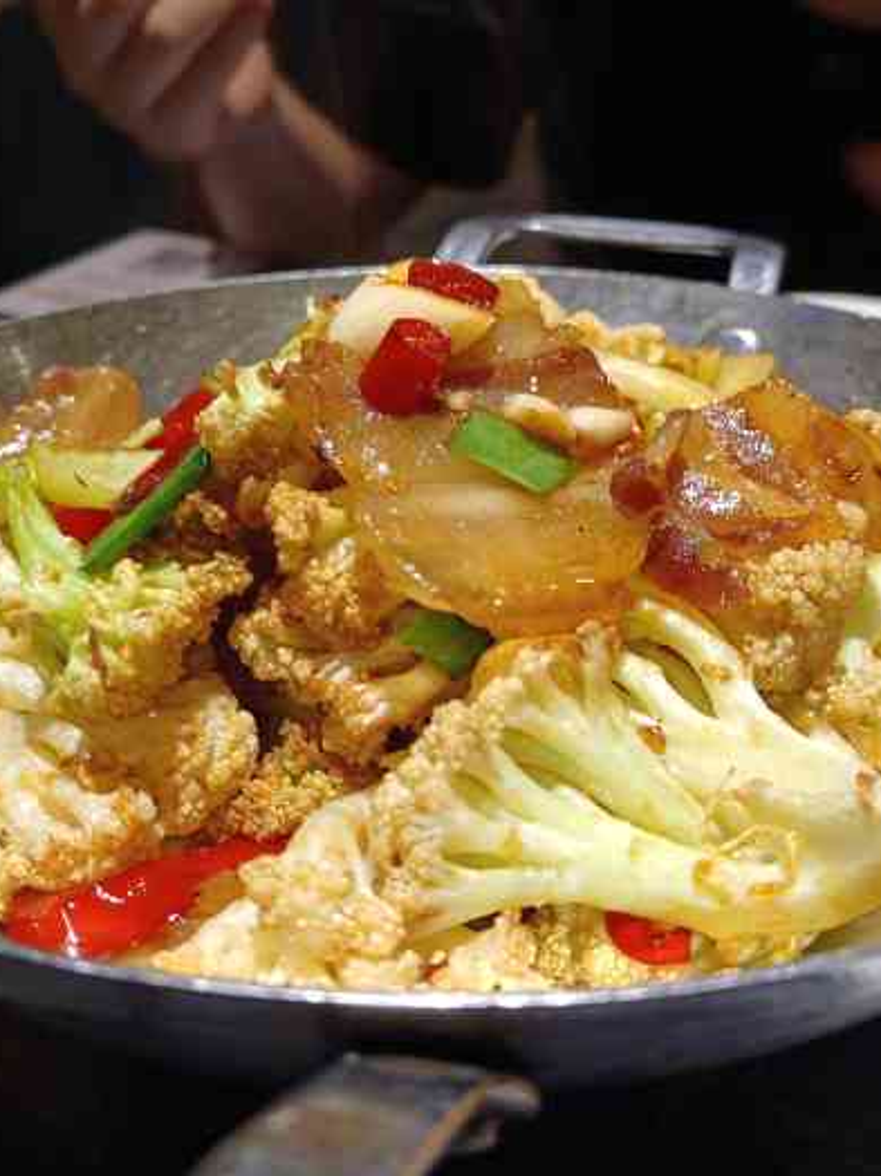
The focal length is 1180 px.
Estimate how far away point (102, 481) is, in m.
0.24
